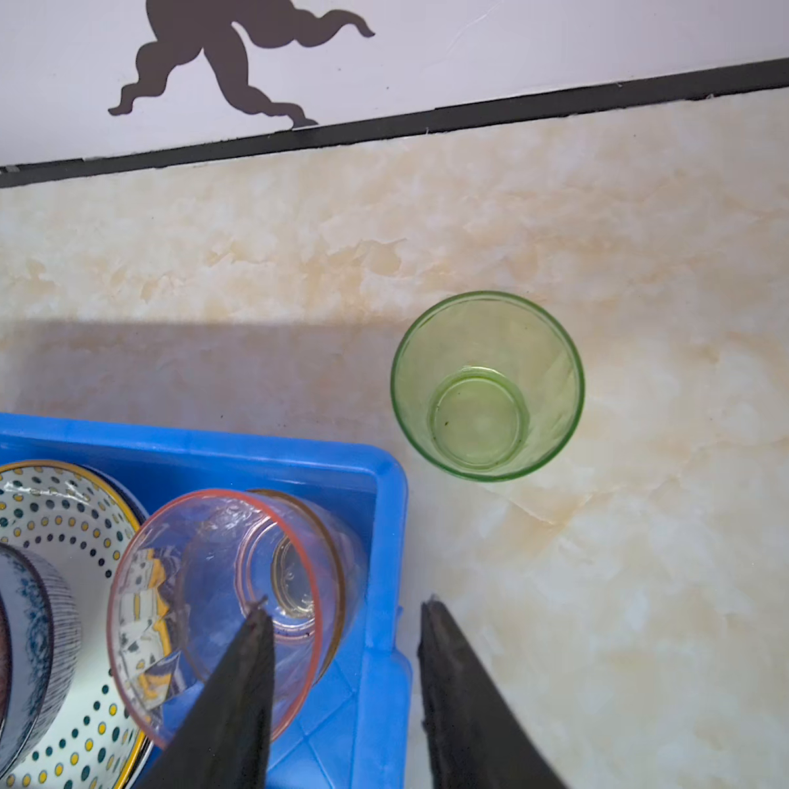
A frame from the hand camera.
how much to nudge the hand left or right for the bin at (113, 436)
Answer in centimeters.

11.7 left

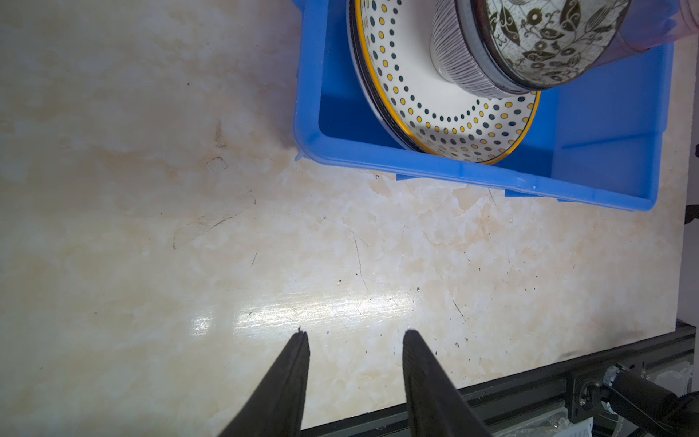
how much to nudge the hand left or right for the uppermost black-white leafy at (544, 38)
Answer in centimeters.

15.4 right

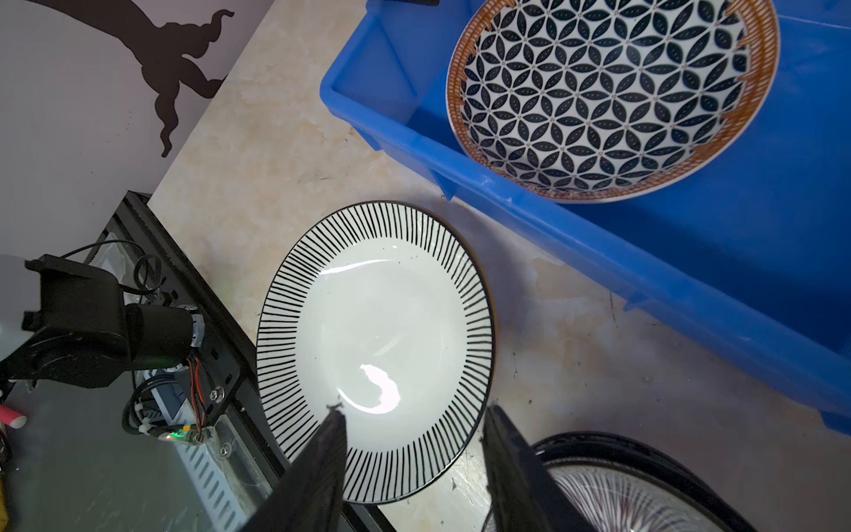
how much to nudge the hand left or right for the black-white geometric plate at (607, 92)
Answer in centimeters.

15.5 right

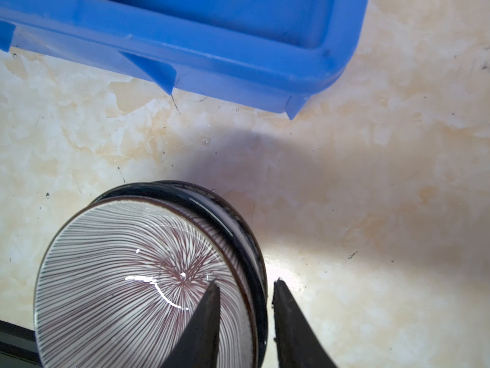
how much to nudge the hand left or right for the top purple-striped bowl at (138, 264)
Answer in centimeters.

6.6 left

